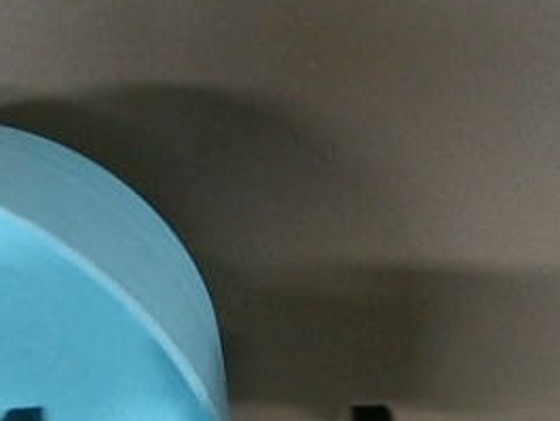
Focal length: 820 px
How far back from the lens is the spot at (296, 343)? From the lens, the spot at (296, 343) is about 0.178 m away.
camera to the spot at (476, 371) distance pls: From the viewpoint of this photo, the spot at (476, 371) is 0.176 m away.
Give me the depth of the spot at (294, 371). The camera sees the spot at (294, 371) at a depth of 0.181 m.
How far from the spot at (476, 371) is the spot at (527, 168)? The Euclidean distance from the spot at (527, 168) to the spot at (476, 371) measures 0.047 m.
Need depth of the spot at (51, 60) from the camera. By my estimate, the spot at (51, 60) is 0.154 m from the camera.
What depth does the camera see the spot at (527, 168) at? In this image, the depth of the spot at (527, 168) is roughly 0.154 m.
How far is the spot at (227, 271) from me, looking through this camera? The spot at (227, 271) has a depth from the camera of 0.172 m.
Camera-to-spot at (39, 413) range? The depth of the spot at (39, 413) is 0.155 m.
